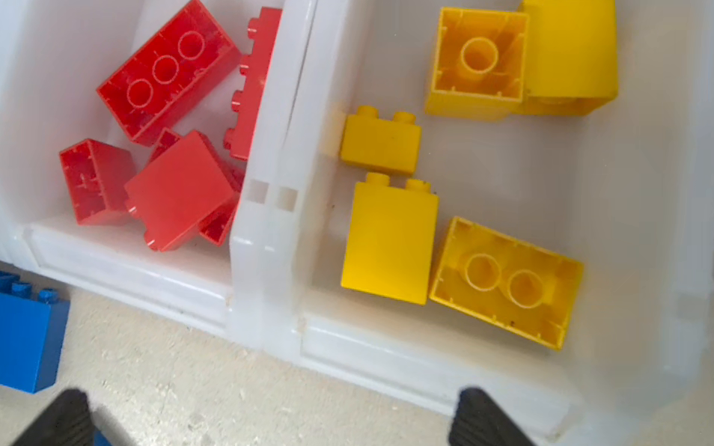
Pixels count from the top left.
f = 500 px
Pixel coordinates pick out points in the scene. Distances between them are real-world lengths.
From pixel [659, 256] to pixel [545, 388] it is 6cm.
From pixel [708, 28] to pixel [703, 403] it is 14cm.
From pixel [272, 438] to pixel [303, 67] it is 16cm.
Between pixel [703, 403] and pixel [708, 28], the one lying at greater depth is pixel [703, 403].
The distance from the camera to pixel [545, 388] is 19cm.
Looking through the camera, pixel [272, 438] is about 24cm away.
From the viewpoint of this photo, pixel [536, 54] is 20cm away.
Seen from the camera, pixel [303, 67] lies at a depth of 16cm.
